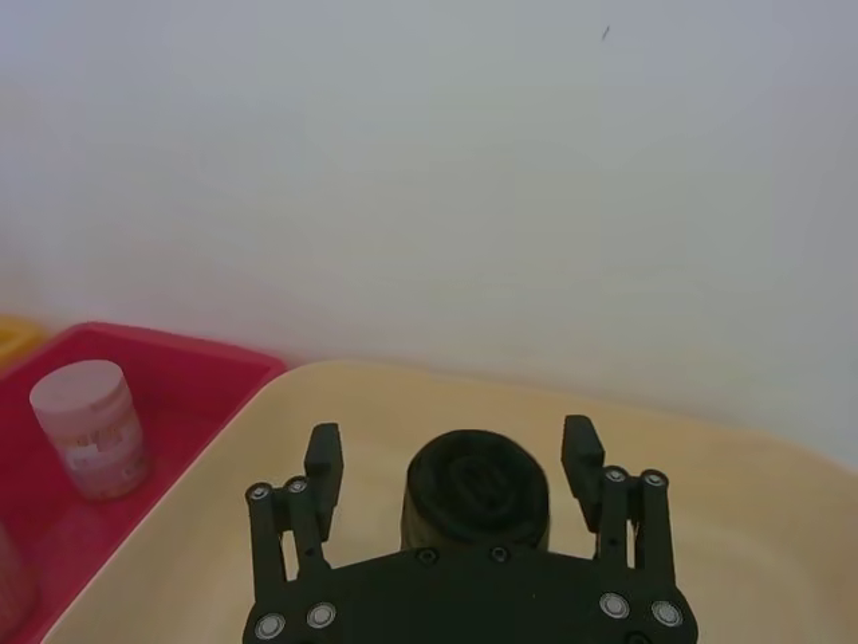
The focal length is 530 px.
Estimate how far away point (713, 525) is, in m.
0.32
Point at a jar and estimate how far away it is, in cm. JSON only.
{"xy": [89, 430], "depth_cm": 31.0}
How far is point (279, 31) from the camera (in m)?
0.28
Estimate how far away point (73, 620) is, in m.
0.21
